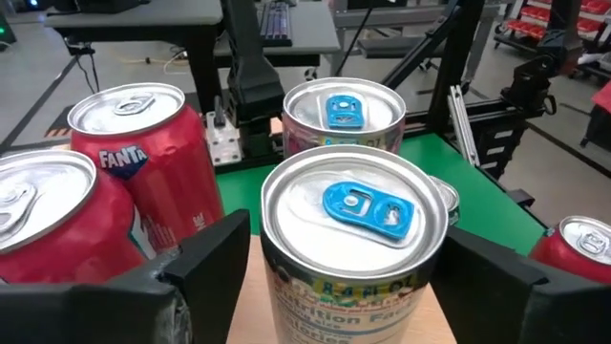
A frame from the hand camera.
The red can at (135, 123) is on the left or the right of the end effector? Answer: left
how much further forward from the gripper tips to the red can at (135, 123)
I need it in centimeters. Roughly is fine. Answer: 5
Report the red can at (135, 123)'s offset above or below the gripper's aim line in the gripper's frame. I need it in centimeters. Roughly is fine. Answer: 3 up
